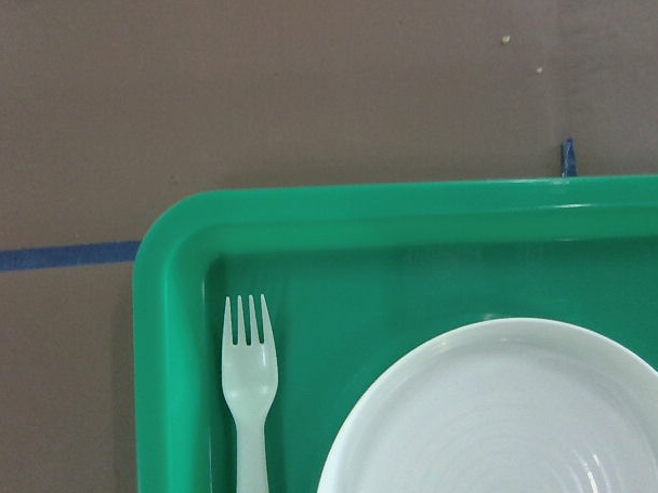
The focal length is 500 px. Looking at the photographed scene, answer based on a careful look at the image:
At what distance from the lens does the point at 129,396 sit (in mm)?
235

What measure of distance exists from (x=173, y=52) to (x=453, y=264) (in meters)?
0.175

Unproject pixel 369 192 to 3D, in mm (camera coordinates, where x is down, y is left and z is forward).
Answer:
(-23, -17, 216)

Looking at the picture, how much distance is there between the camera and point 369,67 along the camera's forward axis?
25.5cm

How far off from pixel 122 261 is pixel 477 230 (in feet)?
0.557

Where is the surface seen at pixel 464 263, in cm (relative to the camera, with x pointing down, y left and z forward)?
(0.8, -6.7, 24.9)

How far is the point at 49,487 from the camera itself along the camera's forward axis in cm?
23.1

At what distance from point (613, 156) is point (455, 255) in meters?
0.100

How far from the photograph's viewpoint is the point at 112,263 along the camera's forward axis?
240 millimetres

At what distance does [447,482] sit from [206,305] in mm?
139

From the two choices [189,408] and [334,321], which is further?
[334,321]

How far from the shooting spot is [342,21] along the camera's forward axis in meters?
0.256

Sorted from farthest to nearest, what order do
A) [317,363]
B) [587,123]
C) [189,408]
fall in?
1. [587,123]
2. [317,363]
3. [189,408]

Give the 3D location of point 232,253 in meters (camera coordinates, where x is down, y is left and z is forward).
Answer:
(0.003, 0.046, 0.238)

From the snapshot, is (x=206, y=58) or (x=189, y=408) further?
(x=206, y=58)

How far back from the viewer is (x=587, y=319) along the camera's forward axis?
0.821 ft

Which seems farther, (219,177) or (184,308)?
(219,177)

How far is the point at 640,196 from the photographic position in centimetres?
22.3

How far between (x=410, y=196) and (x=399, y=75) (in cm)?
7.7

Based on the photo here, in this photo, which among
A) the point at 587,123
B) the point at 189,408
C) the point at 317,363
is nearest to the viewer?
the point at 189,408

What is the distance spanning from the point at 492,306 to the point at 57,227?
0.704 feet

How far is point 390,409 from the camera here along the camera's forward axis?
0.752 feet

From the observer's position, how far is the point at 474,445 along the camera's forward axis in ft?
0.768
